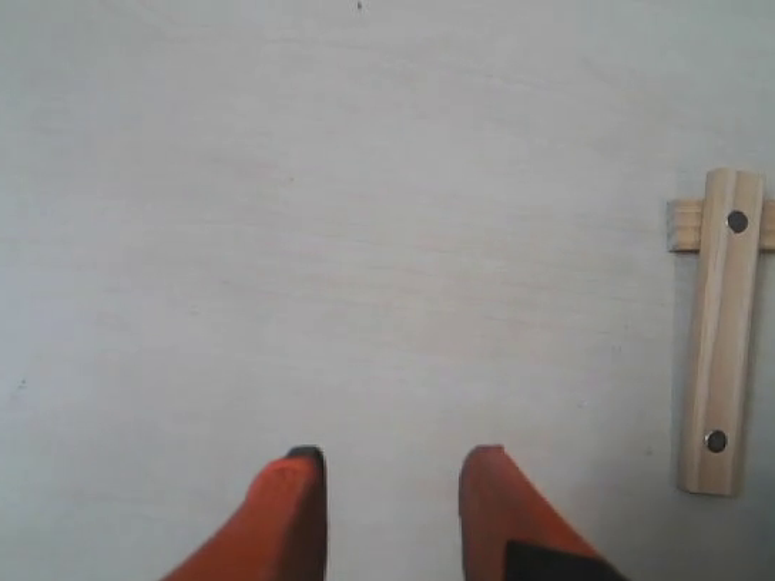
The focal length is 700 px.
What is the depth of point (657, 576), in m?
0.232
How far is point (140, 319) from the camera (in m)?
0.218
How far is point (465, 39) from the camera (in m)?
0.242
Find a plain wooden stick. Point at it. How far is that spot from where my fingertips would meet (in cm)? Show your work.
Where the fingertips would meet: pixel (400, 496), depth ~ 12.0 cm
Plain wooden stick: pixel (711, 456), depth ~ 23.5 cm
Forward = object depth - fingertip depth = 23.5 - 12.0 = 11.5 cm
Right of the fingertips ~ 10.5 cm
Down from the fingertips ~ 1.7 cm
Total distance = sqrt(forward**2 + right**2 + down**2) = sqrt(11.5**2 + 10.5**2 + 1.7**2) = 15.7 cm
